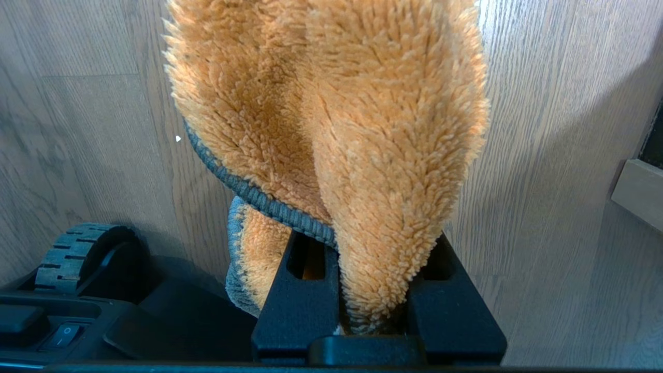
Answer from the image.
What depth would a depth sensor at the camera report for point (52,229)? roughly 50.5 centimetres
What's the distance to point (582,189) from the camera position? roughly 44.7 centimetres
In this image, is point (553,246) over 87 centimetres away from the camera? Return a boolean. false
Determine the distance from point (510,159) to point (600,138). roughly 11.3 centimetres
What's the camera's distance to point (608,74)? roughly 38.2 centimetres
